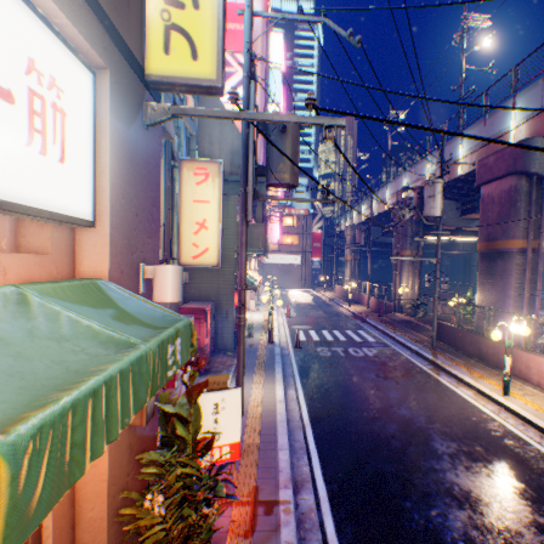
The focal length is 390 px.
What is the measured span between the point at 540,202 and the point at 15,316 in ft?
61.2

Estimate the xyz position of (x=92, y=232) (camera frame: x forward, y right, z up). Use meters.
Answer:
(3.68, -1.57, 0.34)

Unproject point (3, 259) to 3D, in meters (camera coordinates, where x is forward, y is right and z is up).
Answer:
(2.73, -1.72, 0.07)

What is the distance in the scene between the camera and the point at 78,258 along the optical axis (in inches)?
145

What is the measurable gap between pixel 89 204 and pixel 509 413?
1129 centimetres

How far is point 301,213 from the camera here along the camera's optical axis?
63.0m

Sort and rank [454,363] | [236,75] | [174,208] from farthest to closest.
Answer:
[236,75] > [454,363] > [174,208]

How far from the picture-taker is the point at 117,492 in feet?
12.9

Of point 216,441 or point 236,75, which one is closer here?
point 216,441

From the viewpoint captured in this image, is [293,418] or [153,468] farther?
[293,418]

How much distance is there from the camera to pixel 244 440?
8.17 m

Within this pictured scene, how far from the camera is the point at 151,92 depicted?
4.77 meters

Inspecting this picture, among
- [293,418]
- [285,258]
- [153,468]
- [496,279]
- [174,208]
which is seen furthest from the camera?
[285,258]

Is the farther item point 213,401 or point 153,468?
point 213,401

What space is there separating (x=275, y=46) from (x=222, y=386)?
40.8 metres

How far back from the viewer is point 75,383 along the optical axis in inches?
69.4

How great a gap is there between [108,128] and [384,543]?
621cm

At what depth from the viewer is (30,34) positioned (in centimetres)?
271

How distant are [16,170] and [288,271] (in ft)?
200

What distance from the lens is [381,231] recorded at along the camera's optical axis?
167 ft

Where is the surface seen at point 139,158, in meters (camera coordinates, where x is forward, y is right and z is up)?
(4.40, -1.40, 1.21)

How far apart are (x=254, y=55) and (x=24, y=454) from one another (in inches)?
364

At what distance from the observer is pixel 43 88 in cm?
285
